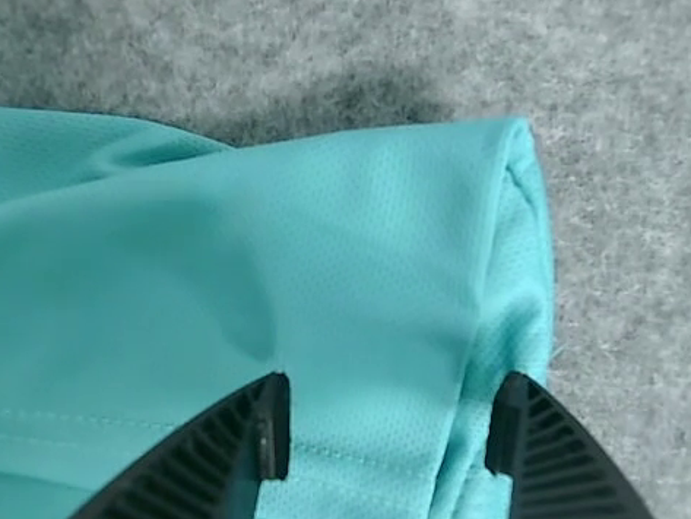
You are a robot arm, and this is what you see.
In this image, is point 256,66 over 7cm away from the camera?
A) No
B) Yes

B

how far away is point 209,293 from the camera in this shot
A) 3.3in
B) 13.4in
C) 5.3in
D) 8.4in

C

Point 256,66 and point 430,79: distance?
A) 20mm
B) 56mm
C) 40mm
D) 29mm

C

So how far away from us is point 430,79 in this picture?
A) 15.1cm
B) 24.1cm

A

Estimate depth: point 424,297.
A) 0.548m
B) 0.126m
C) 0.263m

B

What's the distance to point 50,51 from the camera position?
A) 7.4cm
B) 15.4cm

B

